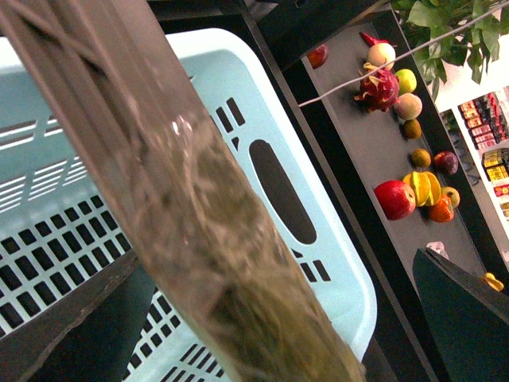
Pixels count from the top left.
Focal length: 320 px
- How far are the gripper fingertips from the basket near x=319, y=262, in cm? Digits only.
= 22.1
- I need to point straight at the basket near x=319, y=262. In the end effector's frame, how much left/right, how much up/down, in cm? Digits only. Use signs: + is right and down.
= (5.5, 14.3)
